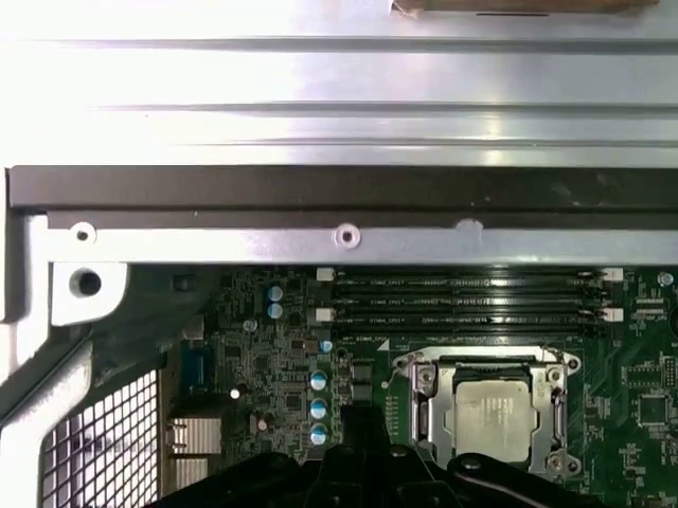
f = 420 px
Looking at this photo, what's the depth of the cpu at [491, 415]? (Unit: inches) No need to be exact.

around 9 in

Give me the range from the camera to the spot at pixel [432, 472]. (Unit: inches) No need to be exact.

around 4 in

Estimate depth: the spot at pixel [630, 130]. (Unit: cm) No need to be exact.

around 26 cm

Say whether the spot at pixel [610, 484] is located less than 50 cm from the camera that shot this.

yes

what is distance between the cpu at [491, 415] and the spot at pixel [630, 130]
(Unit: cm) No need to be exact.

around 20 cm

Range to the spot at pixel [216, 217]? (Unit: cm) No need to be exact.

around 8 cm

